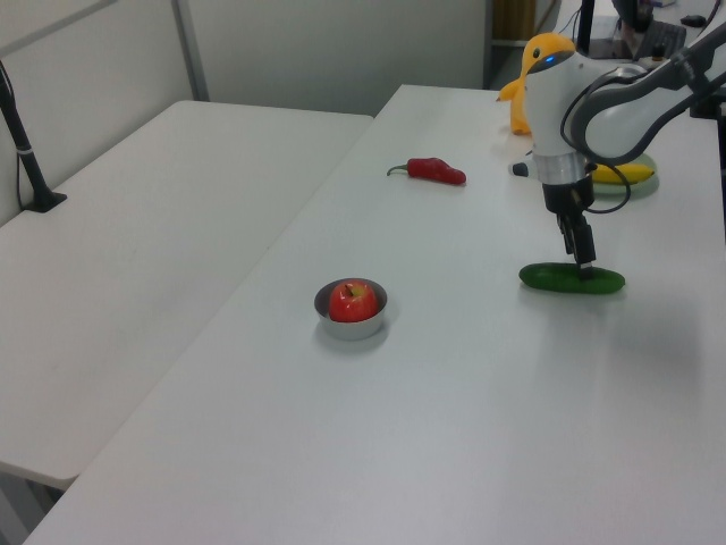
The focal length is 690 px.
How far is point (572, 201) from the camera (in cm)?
106.0
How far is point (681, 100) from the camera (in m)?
0.85
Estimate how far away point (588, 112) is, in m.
0.90
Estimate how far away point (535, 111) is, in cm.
100.2
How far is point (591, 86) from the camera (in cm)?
97.5
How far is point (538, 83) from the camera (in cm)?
97.9
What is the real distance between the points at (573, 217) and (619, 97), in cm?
23.9
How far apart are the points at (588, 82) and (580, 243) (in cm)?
23.9
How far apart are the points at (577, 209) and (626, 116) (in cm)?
21.5
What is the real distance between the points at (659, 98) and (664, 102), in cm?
0.8
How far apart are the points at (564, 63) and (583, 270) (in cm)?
32.6
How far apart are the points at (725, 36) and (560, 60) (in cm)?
21.5
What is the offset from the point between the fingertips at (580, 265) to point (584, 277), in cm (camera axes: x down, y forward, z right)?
2.0, -5.1, -0.9
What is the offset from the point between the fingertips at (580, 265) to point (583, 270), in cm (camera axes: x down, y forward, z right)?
1.0, -5.8, -1.3
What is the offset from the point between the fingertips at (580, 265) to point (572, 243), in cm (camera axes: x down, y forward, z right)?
-3.3, -6.2, -3.2
